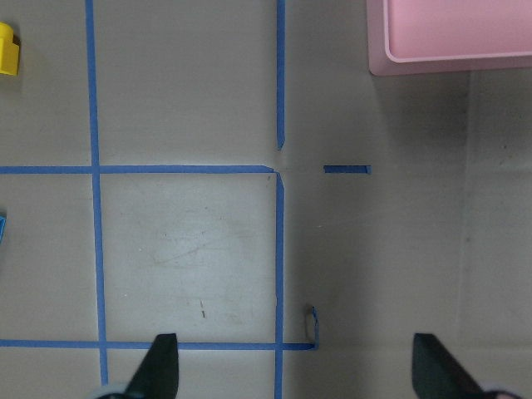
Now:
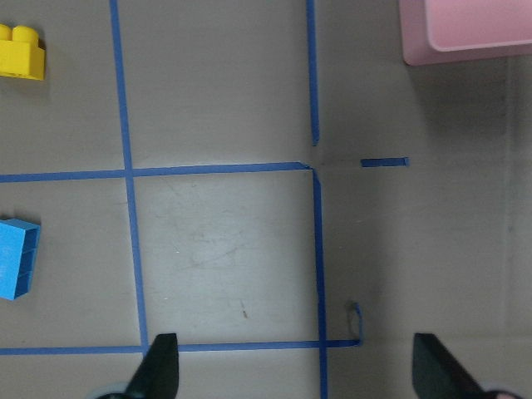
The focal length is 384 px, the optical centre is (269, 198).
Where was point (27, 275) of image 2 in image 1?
out of view
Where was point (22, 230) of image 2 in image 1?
out of view
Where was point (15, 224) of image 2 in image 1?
out of view
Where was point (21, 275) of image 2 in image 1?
out of view
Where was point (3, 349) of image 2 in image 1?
out of view
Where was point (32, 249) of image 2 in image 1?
out of view
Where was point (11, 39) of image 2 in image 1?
out of view
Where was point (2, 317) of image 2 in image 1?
out of view
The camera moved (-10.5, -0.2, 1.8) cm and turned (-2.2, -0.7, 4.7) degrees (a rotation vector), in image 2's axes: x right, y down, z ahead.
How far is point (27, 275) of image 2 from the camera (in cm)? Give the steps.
In image 1: out of view, so can't triangulate
Depth ≈ 49.4 cm
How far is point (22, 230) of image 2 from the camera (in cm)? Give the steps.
In image 1: out of view, so can't triangulate
Depth ≈ 46.6 cm
